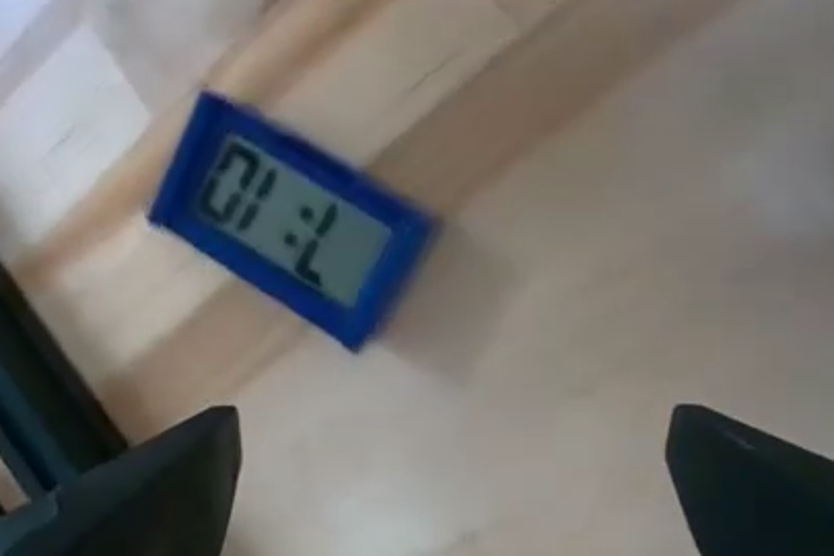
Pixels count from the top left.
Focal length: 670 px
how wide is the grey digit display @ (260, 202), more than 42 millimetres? No
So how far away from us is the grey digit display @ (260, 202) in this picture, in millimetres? Looks like 154 millimetres.
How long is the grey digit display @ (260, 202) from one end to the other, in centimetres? 4.4 centimetres or so.
